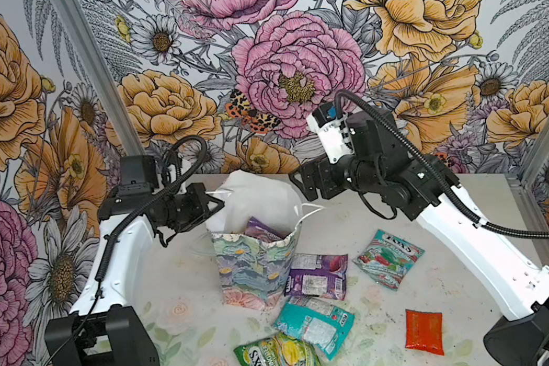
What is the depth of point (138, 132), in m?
1.146
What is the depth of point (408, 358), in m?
0.884
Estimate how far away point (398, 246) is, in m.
1.044
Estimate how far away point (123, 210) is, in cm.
59.3
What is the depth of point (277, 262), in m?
0.825
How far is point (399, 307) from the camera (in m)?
0.967
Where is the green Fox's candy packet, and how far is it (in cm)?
(282, 358), 84.5 cm
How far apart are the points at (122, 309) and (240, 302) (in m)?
0.513
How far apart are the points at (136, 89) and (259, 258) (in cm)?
60.0
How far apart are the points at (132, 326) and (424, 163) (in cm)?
38.3
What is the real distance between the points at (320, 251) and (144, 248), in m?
0.556
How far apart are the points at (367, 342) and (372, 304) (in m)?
0.096
